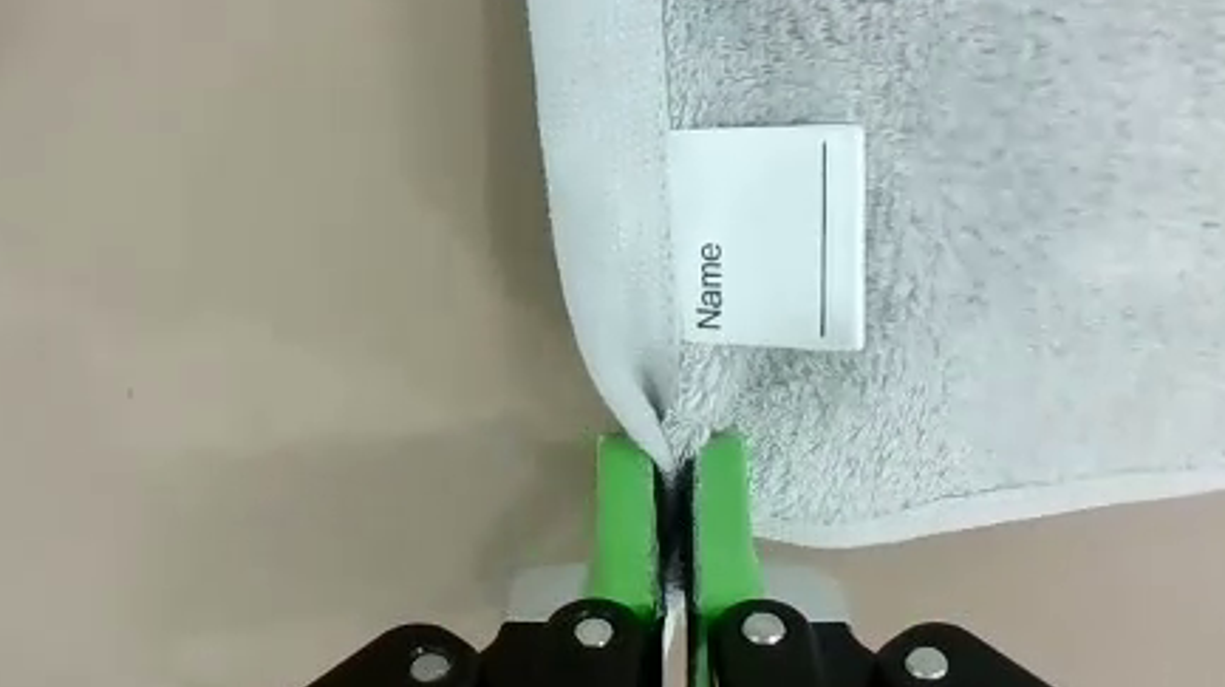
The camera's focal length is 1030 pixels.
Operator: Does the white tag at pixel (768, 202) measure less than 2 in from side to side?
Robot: Yes
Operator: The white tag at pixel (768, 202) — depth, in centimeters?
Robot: ~14 cm
